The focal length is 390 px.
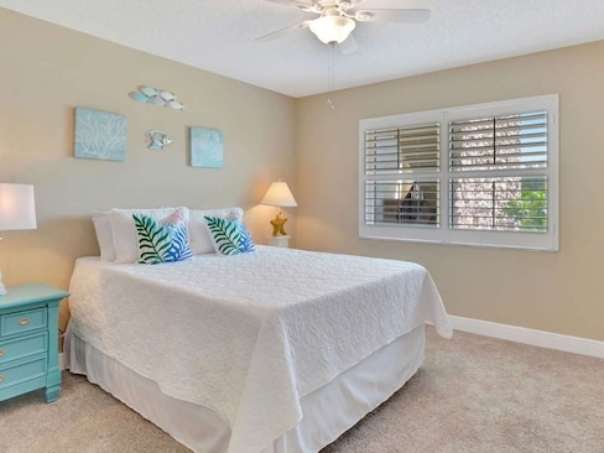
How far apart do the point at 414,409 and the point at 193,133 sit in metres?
3.01

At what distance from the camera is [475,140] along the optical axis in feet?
11.3

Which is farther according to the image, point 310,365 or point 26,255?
point 26,255

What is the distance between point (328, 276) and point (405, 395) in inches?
36.3

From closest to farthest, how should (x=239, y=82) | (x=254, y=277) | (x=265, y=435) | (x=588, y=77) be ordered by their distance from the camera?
(x=265, y=435) < (x=254, y=277) < (x=588, y=77) < (x=239, y=82)

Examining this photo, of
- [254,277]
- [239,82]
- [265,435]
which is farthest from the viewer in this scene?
[239,82]

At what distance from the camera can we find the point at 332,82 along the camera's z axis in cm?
415

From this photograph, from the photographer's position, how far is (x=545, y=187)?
309cm

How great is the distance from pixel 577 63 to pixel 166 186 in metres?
3.66

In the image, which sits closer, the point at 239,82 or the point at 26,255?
the point at 26,255

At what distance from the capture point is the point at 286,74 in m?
3.92

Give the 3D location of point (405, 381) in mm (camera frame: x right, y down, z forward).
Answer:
(688, 1022, 2543)

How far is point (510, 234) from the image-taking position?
10.8 ft

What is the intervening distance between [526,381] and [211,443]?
2.07 meters

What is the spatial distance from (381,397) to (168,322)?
1.28 meters

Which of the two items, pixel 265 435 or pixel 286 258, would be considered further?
pixel 286 258

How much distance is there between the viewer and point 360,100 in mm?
4266

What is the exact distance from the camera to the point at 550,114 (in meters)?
3.03

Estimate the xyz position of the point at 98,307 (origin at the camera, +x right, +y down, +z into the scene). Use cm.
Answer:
(-130, 52, 266)

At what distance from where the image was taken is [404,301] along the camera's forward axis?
2.48 m

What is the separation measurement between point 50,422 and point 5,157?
1.72m

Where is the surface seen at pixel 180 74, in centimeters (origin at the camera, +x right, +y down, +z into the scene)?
(-112, -142, 369)

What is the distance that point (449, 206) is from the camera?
364 cm
